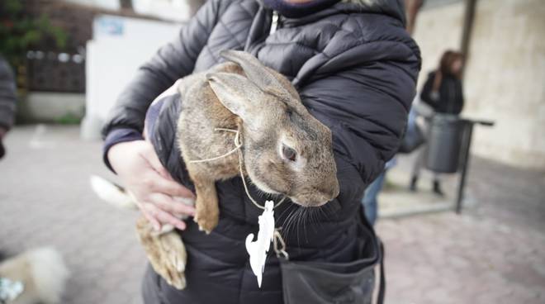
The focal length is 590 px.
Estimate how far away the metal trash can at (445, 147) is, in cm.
267.0
